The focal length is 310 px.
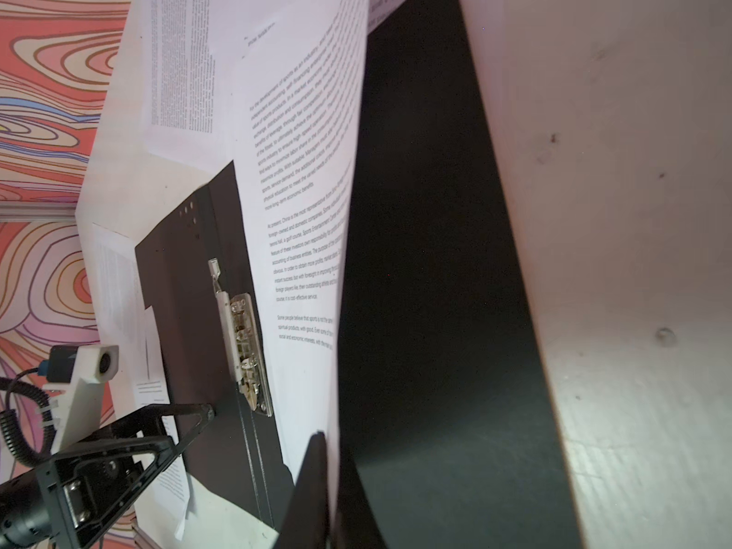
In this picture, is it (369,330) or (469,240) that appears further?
(369,330)

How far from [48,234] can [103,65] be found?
1.634 feet

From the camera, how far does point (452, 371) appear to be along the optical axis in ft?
0.520

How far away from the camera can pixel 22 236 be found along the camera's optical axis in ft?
2.076

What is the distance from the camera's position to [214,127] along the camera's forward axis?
26.0cm

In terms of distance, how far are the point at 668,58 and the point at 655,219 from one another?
0.149 ft

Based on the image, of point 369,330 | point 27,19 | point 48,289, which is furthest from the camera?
point 48,289

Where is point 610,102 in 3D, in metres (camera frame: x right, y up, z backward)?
(0.081, 0.054, -0.116)

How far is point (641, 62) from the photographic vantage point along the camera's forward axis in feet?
0.365

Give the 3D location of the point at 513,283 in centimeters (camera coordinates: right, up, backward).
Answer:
(6.0, -0.3, -13.9)

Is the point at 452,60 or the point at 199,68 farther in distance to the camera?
the point at 199,68

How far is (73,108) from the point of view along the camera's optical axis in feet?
1.558

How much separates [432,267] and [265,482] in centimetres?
24.7

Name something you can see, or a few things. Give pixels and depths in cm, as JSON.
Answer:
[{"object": "white desk", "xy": [664, 237], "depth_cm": 11.3}]

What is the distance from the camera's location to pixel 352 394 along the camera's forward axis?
7.82 inches

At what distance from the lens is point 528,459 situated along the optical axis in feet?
0.472

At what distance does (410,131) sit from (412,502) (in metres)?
0.189

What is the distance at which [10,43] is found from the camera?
35.7 centimetres
